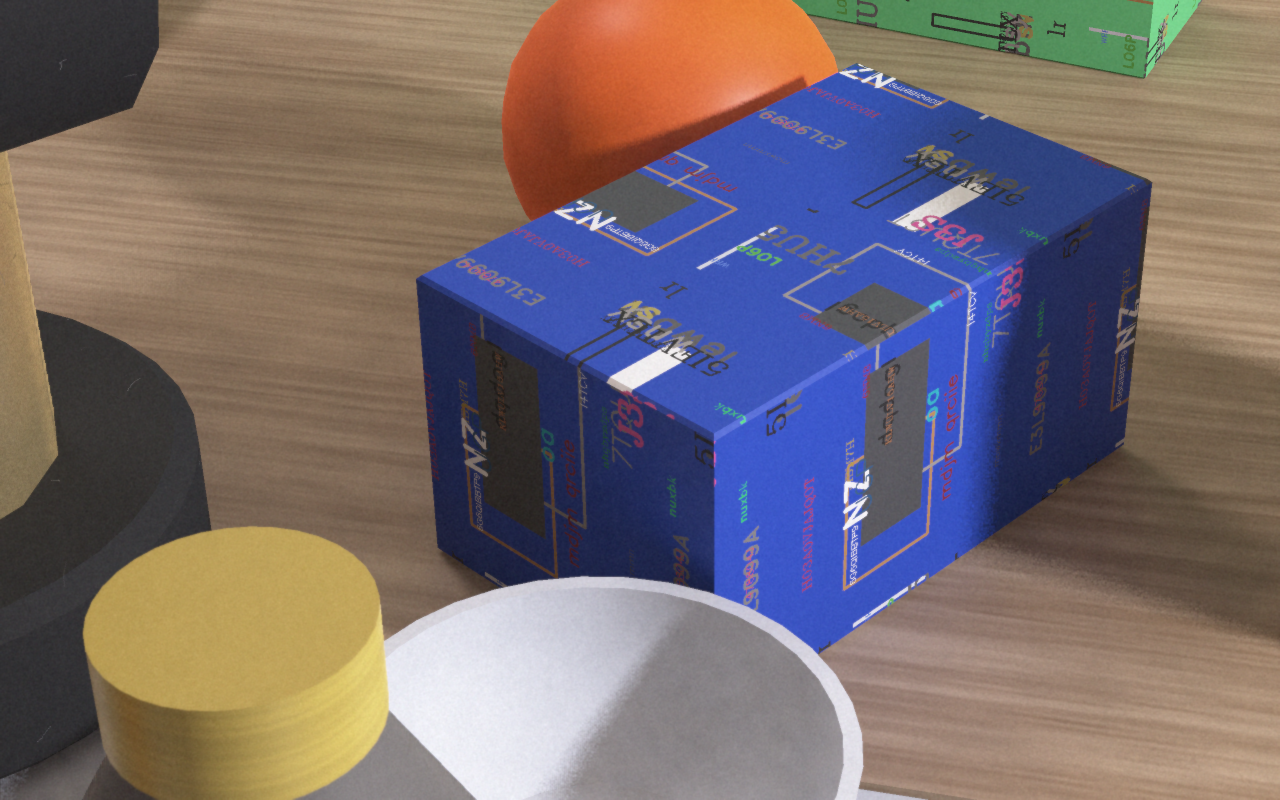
breadth of the box at pixel [788, 356] ... 10 centimeters
length estimate for the box at pixel [788, 356] ... 15 centimeters
the box at pixel [788, 356] camera range ... 42 centimeters
